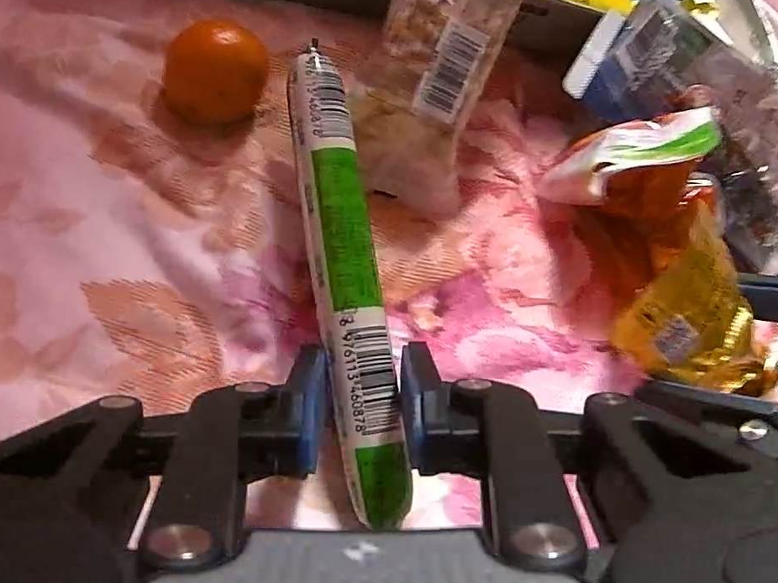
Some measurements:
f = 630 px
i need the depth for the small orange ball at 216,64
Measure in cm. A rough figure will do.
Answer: 18 cm
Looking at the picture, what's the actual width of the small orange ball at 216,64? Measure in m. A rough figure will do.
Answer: 0.03 m
